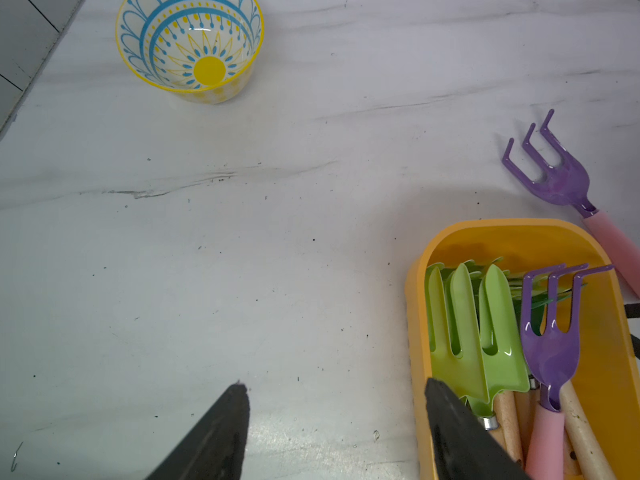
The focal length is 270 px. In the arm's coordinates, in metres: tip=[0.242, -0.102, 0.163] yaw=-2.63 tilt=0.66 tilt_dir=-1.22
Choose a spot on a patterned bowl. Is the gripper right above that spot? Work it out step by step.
Patterned bowl: pixel (190, 45)
Going straight down, the gripper lands at: (305, 331)
Gap right in the image ≈ -0.123 m
Gap up in the image ≈ 0.272 m
Image right, in the arm's axes = (cos(yaw), sin(yaw)) = (cos(-2.63), sin(-2.63)) = (-0.872, -0.490)
Image up, in the arm's axes = (-sin(yaw), cos(yaw)) = (0.490, -0.872)
Move = gap right × image right + gap up × image up = -0.123 × (-0.872, -0.490) + 0.272 × (0.490, -0.872) = (0.241, -0.177) m
Goal = tip + move = (0.242, -0.102) + (0.241, -0.177) = (0.483, -0.279) m
Length of the move = √(0.241² + (-0.177)²) = 0.299 m
Lined up (within 0.02 m)? 0.299 ≥ 0.02, so no
